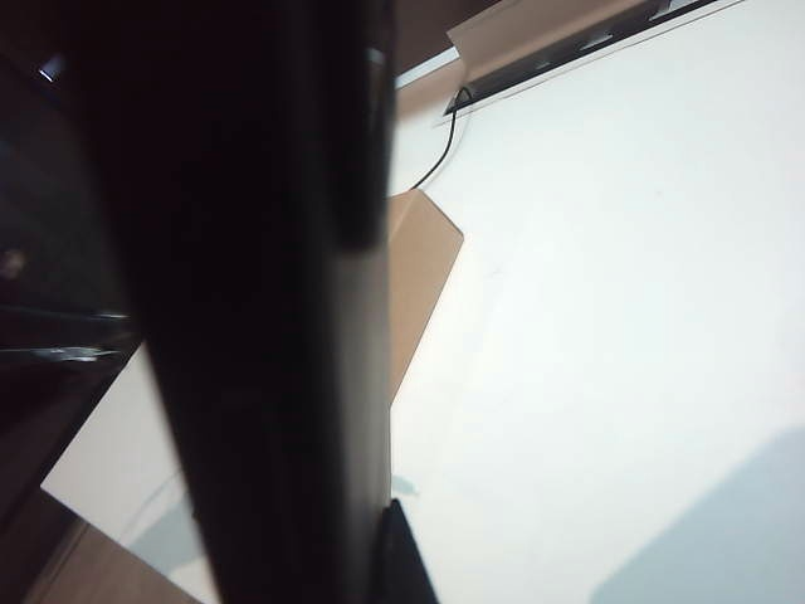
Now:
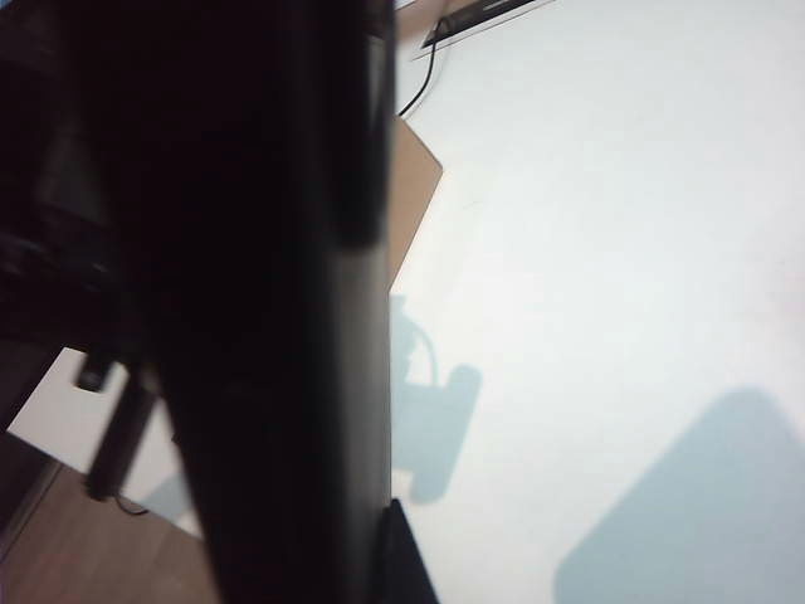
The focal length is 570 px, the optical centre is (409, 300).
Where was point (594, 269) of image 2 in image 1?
[614, 350]
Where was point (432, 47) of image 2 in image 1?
[452, 114]
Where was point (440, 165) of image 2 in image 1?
[461, 233]
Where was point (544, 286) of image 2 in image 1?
[563, 365]
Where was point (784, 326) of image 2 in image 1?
out of view
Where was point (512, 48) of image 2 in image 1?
[531, 117]
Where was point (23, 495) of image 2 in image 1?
[55, 544]
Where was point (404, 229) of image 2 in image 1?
[424, 300]
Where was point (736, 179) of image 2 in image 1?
[759, 260]
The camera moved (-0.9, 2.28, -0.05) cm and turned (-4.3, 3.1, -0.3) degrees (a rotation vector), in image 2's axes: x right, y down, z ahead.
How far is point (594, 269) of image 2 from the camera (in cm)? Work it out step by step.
In image 1: (614, 350)
Lens distortion: small
With the camera's turn undone = (614, 350) rotated by (4.3, -3.1, 0.3) degrees = (579, 308)
Parallax in y = 308 - 269 = 39 px
Pixels from centre = 308 - 300 = 8 px
Depth = (focal length · move down - pixels from centre · move ahead) / parallax = (570 · 2.28 - 8 · (-0.05)) / 39 = (1299.6 - (-0.4)) / 39 = 1300 / 39 = 33.3 cm
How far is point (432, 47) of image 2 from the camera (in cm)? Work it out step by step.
In image 1: (452, 114)
Lens distortion: small
With the camera's turn undone = (452, 114) rotated by (4.3, -3.1, 0.3) degrees = (423, 66)
Parallax in y = 66 - 47 = 19 px
Pixels from centre = 66 - 300 = -234 px
Depth = (focal length · move down - pixels from centre · move ahead) / parallax = (570 · 2.28 - (-234) · (-0.05)) / 19 = (1299.6 - 11.7) / 19 = 1287.9 / 19 = 67.8 cm
